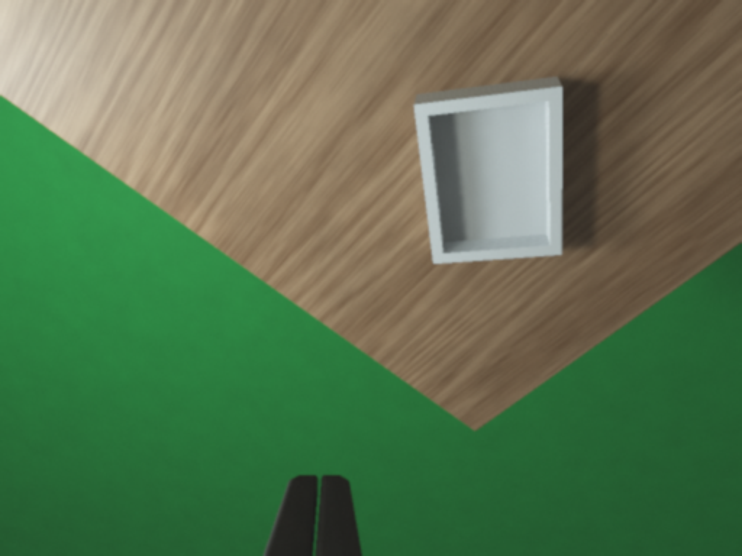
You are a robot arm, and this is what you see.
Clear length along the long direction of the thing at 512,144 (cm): 10.9
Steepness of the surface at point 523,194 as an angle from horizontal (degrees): 0
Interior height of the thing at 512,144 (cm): 1.9
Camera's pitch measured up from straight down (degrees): 33
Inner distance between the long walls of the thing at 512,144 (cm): 8.1
